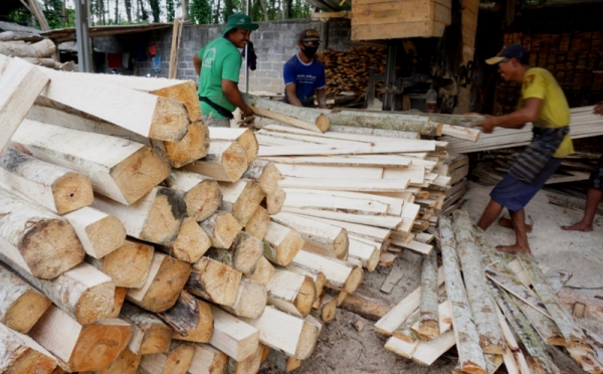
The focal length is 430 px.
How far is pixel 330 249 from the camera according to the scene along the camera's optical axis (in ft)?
9.45

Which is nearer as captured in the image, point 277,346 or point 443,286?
point 277,346

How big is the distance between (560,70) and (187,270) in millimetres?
9351

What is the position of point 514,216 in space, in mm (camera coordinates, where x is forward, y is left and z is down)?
(4391, -2185, 305)

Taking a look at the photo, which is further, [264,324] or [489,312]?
[489,312]

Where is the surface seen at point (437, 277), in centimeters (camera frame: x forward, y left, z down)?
(346, -110, 74)

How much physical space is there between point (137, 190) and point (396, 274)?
103 inches

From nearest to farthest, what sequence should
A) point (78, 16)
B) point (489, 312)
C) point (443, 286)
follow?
point (489, 312) < point (443, 286) < point (78, 16)

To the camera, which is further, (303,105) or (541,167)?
(303,105)

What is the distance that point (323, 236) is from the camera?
9.48ft

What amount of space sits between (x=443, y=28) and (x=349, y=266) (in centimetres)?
338

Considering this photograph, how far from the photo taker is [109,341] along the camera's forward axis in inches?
71.3

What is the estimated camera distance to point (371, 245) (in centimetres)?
316

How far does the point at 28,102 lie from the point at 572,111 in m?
5.04

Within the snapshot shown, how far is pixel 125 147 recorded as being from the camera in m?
1.77

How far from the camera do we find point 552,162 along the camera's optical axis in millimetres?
4246

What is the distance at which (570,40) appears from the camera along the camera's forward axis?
28.0ft

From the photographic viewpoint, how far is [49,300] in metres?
1.81

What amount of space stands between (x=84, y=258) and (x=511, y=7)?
9.25m

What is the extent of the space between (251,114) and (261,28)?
7530 millimetres

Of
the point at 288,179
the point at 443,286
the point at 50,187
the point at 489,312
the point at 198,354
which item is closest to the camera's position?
the point at 50,187

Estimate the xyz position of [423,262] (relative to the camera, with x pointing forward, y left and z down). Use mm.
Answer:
(3717, -1063, 660)

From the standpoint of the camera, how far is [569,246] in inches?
172
